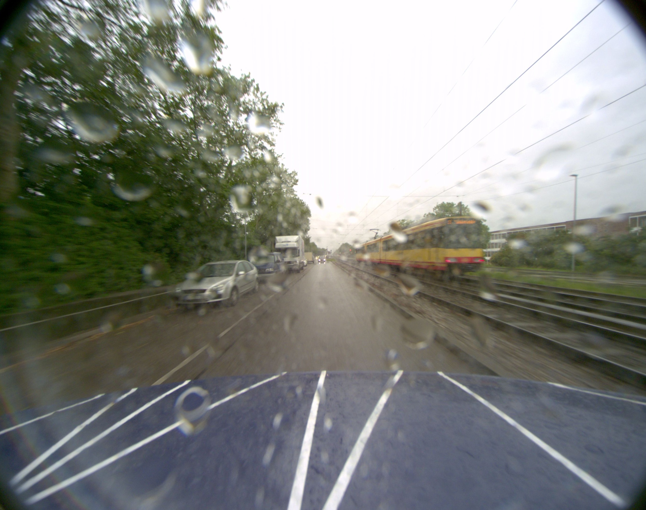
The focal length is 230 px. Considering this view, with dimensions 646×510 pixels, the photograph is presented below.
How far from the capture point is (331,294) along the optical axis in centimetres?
935

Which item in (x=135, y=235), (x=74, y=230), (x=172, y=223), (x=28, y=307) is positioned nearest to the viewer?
(x=28, y=307)

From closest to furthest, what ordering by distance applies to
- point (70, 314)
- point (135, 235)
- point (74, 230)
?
point (70, 314), point (74, 230), point (135, 235)

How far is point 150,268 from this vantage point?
424 inches

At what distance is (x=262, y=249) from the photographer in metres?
31.5

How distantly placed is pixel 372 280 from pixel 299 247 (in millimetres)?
10929

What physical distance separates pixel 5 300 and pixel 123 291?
11.3 ft

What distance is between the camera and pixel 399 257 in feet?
61.1

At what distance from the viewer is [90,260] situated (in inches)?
323

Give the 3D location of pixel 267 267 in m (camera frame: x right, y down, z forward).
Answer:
(-3.43, 0.58, 13.63)

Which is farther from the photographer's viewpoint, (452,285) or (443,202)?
(443,202)

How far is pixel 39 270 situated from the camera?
22.2 ft

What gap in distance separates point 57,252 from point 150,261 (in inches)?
142

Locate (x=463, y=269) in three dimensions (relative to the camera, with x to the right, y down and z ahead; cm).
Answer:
(685, 57, 1119)

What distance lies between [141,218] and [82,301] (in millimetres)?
4225

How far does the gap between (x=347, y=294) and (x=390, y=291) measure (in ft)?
6.60

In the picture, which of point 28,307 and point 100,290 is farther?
point 100,290

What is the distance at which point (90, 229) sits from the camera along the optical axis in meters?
8.41

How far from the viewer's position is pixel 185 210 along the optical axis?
14.1m

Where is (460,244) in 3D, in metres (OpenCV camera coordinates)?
(7.13, -0.66, 11.84)

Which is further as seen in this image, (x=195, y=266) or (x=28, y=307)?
(x=195, y=266)

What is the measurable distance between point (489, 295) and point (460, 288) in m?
1.96

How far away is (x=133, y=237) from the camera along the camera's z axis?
34.7 ft
